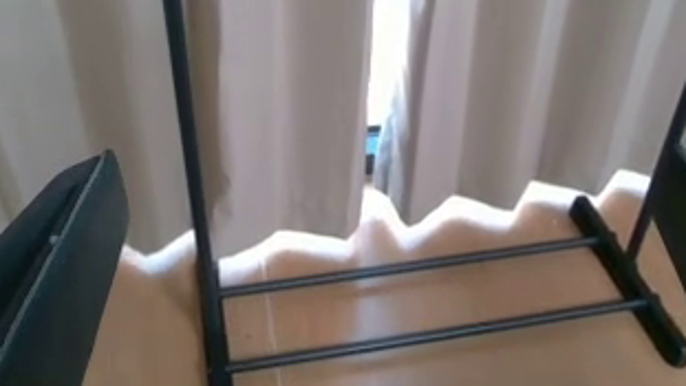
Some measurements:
Question: Is point (91, 54) more in the foreground than point (272, 181)? (yes/no)
Answer: yes

Question: Who is nearer to the camera, point (440, 148) or point (466, 384)?
Answer: point (466, 384)

Question: From this vantage point, how far off is point (166, 131)?
Answer: roughly 1.19 m

Question: Say the depth of point (656, 40).
Answer: roughly 1.33 m

Question: Depth to point (424, 87), please.
Answer: roughly 1.21 m

Question: Tell me the distance between point (656, 40) and point (272, 181).
Answer: roughly 0.75 m

Question: Can you measure point (424, 87) to point (166, 131)?
Answer: roughly 0.43 m

